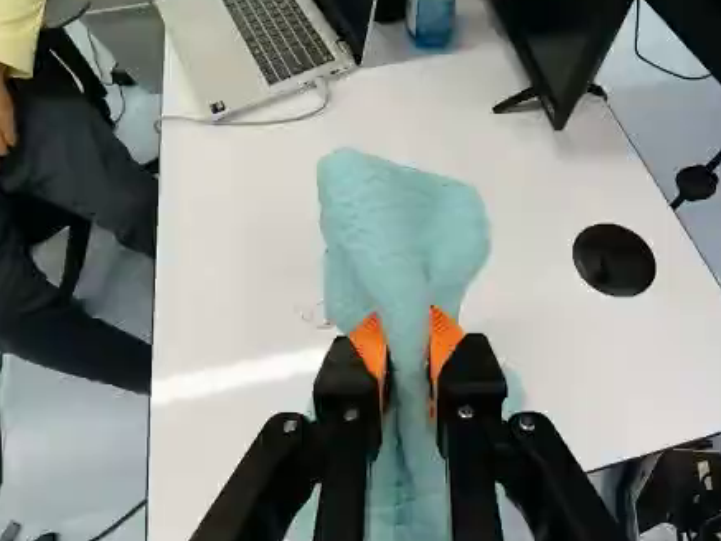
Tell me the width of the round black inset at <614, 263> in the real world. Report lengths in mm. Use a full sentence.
The real width of the round black inset at <614, 263> is roughly 89 mm.

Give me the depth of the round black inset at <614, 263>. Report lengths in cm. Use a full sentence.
The round black inset at <614, 263> sits 43.4 cm from the camera.

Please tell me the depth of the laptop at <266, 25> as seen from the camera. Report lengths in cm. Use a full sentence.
From where the picture was taken, the laptop at <266, 25> is about 59.9 cm away.

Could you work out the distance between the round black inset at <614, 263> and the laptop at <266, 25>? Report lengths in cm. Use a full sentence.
The round black inset at <614, 263> and the laptop at <266, 25> sit about 59.3 cm from each other.

